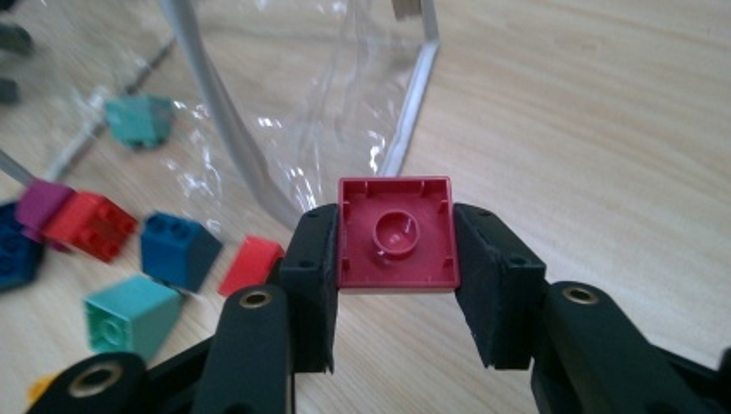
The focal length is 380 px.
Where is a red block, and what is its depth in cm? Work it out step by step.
Pixel: (92, 226)
Endpoints: (76, 247), (109, 201)
Span in pixels = √((109 − 76)² + (247 − 201)²) = 57 px
Actual span ≈ 3.0 cm
Distance from the camera = focal length × actual span ÷ span in pixels = 380 × 3.0 ÷ 57 = 20.0 cm
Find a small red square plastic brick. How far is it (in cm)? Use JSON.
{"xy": [397, 245], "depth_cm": 10.4}
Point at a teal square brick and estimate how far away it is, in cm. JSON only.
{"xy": [133, 309], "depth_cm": 17.9}
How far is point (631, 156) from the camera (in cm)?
21.3
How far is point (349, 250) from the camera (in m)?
0.10
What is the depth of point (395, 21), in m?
0.31
